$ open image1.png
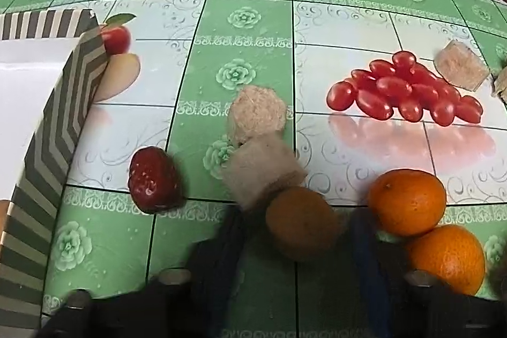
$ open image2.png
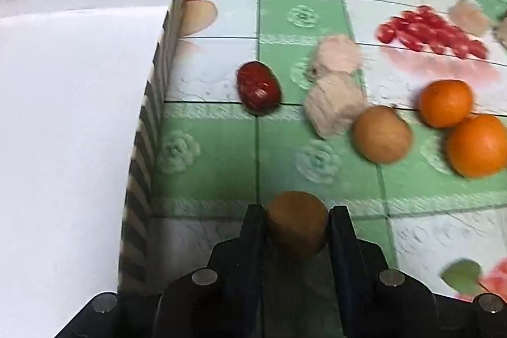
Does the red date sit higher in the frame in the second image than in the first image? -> Yes
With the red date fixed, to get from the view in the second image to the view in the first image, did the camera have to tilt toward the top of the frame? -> Yes
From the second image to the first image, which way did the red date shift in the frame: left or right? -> Left
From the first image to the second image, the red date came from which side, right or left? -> Left
